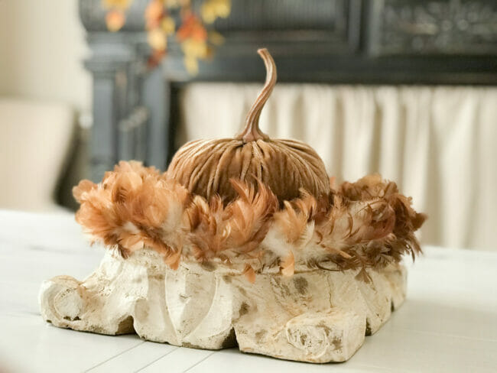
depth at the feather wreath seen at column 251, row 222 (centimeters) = 88.3
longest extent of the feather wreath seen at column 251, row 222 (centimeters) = 30.6
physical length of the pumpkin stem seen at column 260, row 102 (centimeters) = 8.8
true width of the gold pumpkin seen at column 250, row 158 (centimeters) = 14.0
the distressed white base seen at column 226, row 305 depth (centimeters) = 91.6
